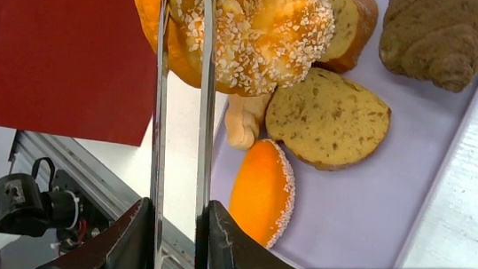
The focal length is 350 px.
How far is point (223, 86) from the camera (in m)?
0.16
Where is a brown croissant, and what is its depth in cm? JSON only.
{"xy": [429, 31], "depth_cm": 23.5}
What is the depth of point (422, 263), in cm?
27.6
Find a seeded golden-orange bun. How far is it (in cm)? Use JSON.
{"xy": [265, 14], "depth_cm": 15.3}
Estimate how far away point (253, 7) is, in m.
0.15
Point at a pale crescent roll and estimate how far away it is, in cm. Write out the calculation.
Location: (242, 120)
Opposite edges: (226, 117), (262, 122)
Apparent size = sqrt((262 - 226)**2 + (122 - 117)**2) = 36 px
True size ~ 3.7 cm
Depth = focal length * true size / apparent size = 350 * 3.7 / 36 = 36.0 cm
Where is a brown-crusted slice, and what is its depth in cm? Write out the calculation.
Location: (328, 115)
Opposite edges: (303, 160), (348, 80)
Apparent size = sqrt((348 - 303)**2 + (160 - 80)**2) = 92 px
True size ~ 7.9 cm
Depth = focal length * true size / apparent size = 350 * 7.9 / 92 = 30.1 cm
